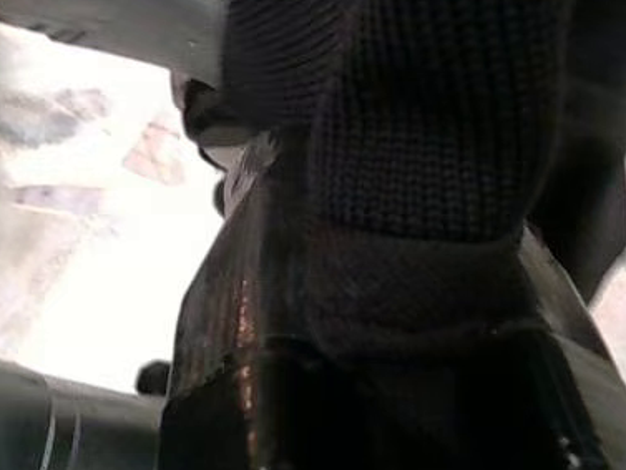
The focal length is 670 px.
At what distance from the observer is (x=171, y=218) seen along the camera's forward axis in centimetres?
85.3

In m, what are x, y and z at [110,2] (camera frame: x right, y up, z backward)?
(-0.093, 0.107, -0.297)

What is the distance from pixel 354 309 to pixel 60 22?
0.296m

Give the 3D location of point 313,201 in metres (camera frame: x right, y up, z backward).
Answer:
(0.000, 0.003, -0.062)

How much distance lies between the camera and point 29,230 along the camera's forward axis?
0.884 m

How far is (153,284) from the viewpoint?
0.839 metres

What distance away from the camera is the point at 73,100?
912 millimetres

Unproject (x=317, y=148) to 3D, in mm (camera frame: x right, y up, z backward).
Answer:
(0, 8, -60)

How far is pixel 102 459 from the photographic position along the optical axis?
0.980 feet

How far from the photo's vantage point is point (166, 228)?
852mm

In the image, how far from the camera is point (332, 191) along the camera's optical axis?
0.196ft

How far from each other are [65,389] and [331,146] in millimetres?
284

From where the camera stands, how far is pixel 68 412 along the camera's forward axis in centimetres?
29.6

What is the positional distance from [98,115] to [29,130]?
105 millimetres

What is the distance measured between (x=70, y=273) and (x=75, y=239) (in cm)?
4.3

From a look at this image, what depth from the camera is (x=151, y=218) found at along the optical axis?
2.814 feet

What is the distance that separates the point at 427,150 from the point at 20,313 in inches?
35.57
